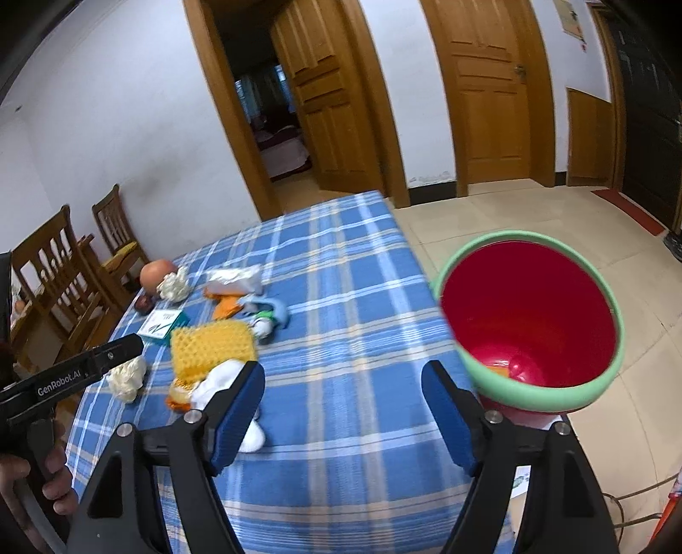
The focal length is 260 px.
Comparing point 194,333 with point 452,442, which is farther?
point 194,333

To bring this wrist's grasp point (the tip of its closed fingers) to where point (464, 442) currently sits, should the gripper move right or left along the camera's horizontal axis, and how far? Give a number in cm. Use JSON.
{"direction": "right", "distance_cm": 3.7}

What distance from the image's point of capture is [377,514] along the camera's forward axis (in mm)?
116

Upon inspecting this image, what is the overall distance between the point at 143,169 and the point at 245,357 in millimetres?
1885

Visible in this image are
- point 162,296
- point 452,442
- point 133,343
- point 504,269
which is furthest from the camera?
point 162,296

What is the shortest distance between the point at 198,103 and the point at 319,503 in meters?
1.798

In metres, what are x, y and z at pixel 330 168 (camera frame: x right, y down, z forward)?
(-0.092, -1.091, 2.059)

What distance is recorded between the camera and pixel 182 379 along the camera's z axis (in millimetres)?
202

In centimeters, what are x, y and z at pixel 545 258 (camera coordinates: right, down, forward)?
(28.1, -5.3, 27.7)

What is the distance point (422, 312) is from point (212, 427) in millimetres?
195

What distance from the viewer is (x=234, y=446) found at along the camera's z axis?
74 millimetres

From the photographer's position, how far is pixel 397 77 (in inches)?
42.47

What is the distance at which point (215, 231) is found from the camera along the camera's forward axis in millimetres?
1660

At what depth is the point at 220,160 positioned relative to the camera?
4.393ft

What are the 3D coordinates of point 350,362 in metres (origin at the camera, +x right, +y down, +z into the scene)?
(0.007, 0.054, 0.209)

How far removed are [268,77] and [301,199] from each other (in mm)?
2552

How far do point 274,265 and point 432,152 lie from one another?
1507mm

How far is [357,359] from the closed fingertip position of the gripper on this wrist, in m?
0.082

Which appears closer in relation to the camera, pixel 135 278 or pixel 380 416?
pixel 380 416

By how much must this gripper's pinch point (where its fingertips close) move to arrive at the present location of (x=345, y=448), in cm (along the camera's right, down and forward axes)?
(0.1, 6.6, 2.7)

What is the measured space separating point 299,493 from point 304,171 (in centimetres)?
352.3

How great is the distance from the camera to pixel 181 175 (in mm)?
1353

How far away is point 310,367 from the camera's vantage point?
215mm

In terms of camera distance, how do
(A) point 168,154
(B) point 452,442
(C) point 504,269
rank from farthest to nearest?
(A) point 168,154
(C) point 504,269
(B) point 452,442

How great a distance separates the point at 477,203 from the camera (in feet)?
4.868

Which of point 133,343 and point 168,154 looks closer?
point 133,343

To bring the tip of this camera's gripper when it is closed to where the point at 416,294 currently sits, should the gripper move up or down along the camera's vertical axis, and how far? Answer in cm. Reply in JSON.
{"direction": "up", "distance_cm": 3.8}
